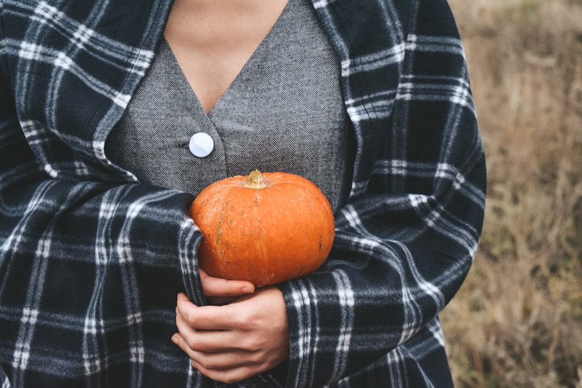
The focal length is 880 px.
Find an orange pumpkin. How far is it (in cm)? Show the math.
Pixel: (263, 227)
Endpoints: (200, 228), (334, 226)
Size in the image = sqrt((334 - 200)^2 + (228 - 226)^2) = 134 px
Real size: about 14.5 cm
Depth = focal length * real size / size in the image = 880 * 14.5 / 134 = 95.2 cm
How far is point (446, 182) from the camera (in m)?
1.04
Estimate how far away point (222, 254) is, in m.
0.94
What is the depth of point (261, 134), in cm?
102.2
